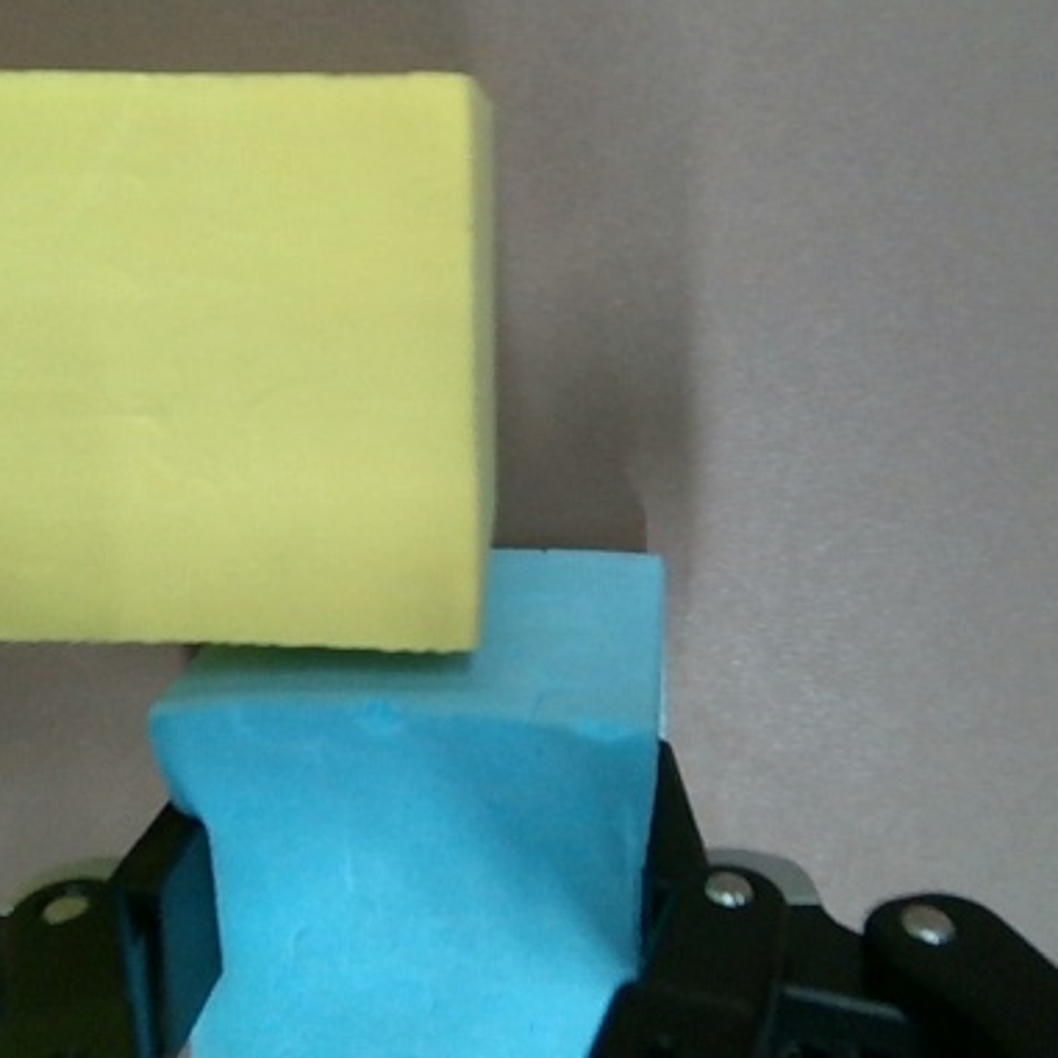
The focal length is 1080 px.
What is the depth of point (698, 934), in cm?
10.6
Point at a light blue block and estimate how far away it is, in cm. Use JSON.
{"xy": [431, 820], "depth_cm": 12.0}
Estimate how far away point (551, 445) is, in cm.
17.8
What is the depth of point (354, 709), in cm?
11.8
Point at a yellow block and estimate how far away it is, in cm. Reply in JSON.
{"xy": [209, 287], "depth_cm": 11.2}
